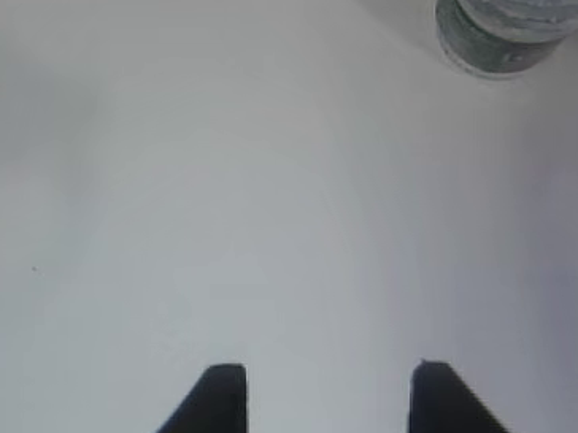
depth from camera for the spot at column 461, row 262 I'd say 38.3 centimetres.
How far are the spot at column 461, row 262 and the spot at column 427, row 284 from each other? Around 2.0 centimetres.
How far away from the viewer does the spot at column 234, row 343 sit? 39.5 centimetres, roughly.
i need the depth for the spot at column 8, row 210 The spot at column 8, row 210 sits about 41.0 centimetres away.
